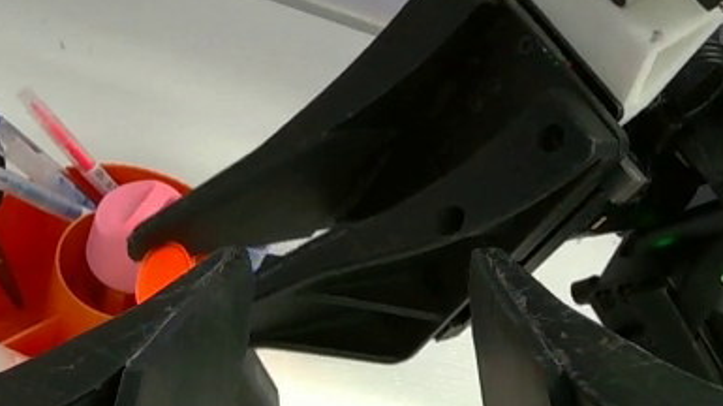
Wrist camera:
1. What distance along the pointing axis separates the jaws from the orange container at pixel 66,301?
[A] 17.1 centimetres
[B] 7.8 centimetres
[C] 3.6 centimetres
[B]
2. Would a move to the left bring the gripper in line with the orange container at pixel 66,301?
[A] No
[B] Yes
[B]
